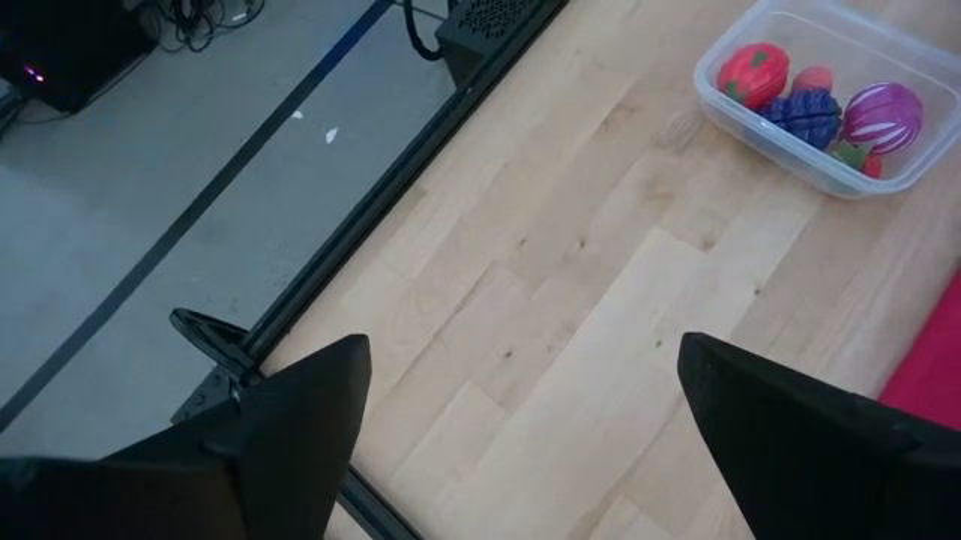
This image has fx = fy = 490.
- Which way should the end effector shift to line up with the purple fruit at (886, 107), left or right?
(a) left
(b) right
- (b)
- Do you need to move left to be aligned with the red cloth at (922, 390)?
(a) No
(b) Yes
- (a)
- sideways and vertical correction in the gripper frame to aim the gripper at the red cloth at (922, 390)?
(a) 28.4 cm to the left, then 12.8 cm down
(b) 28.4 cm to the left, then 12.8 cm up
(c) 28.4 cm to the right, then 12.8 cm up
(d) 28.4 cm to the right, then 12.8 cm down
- (d)
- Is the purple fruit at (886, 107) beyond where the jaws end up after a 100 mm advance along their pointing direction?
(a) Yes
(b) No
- (a)
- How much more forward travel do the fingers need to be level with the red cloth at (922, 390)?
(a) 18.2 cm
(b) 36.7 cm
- (a)
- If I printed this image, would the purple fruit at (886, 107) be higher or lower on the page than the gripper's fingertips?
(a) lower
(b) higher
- (b)
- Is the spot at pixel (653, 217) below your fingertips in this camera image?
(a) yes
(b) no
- (b)
